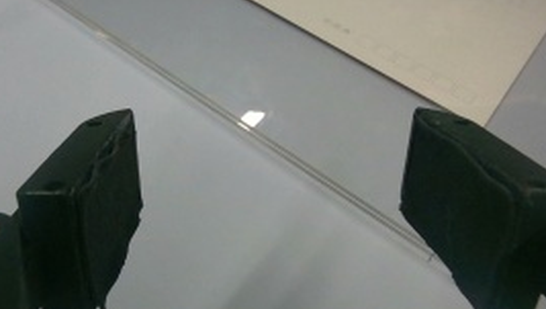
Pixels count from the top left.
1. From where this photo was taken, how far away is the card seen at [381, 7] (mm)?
247 millimeters
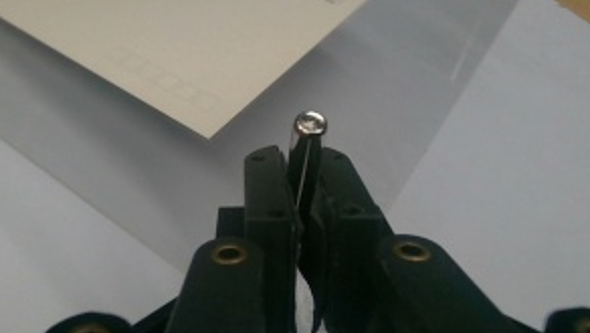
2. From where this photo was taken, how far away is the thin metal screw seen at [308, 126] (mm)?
94 millimeters
